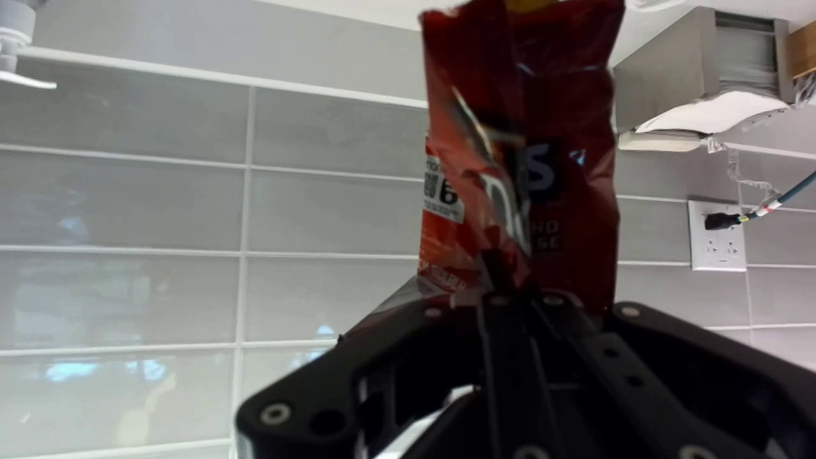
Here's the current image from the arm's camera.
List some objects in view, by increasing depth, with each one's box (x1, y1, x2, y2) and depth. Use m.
- metal paper towel dispenser: [613, 7, 795, 133]; 0.574 m
- black power plug: [704, 212, 741, 230]; 0.760 m
- white electrical outlet: [688, 201, 747, 272]; 0.774 m

